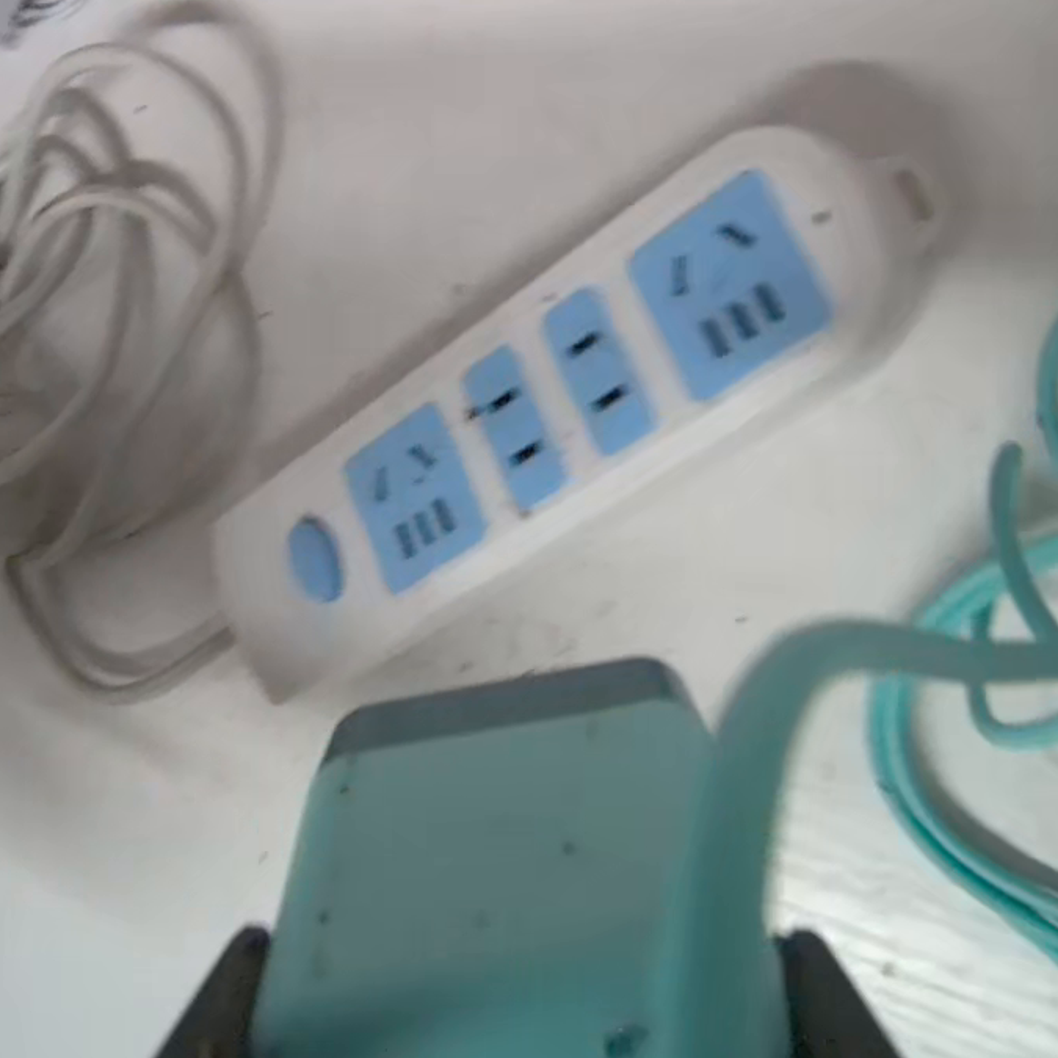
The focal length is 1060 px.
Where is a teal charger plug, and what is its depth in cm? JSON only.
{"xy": [497, 807], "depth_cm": 9.5}
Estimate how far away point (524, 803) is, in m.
0.095
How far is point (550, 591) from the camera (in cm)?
26.5
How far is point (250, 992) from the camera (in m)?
0.083
